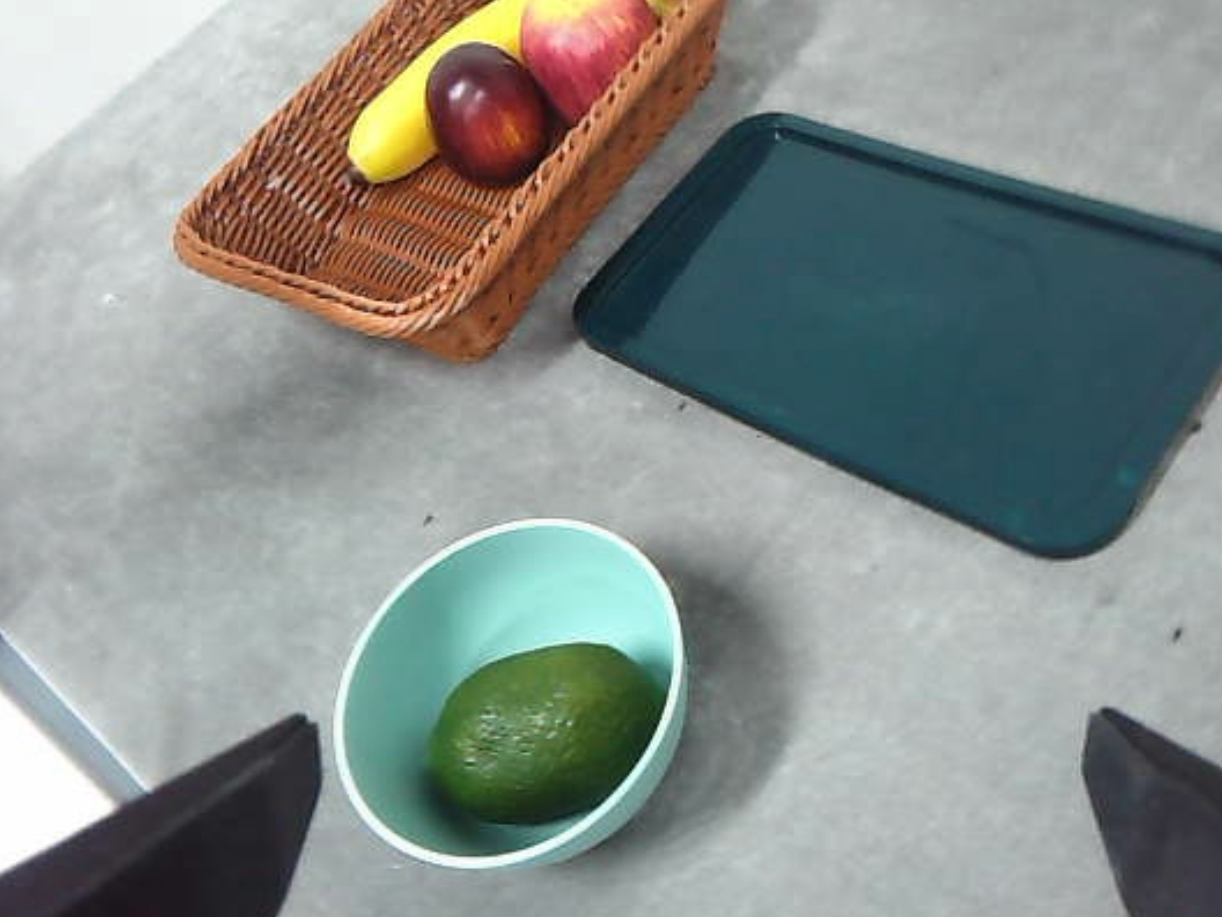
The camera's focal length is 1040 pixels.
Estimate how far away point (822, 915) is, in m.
0.329
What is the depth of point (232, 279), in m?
0.490
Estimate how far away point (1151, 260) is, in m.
0.428
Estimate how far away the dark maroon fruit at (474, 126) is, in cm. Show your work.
Physical span ≈ 6.0 cm
Opposite edges: (443, 158), (526, 75)
Span in pixels = sqrt((526 - 443)^2 + (158 - 75)^2) = 117 px
Distance = focal length * physical span / span in pixels = 1040 * 6.0 / 117 = 53.3 cm
